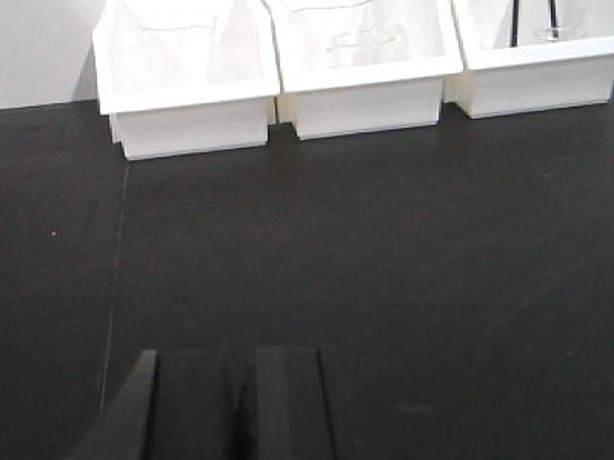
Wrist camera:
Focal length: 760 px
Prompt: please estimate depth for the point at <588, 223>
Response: around 529 mm

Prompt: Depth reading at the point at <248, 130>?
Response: around 681 mm

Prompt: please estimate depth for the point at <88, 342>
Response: around 426 mm

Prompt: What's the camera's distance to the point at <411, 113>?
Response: around 703 mm

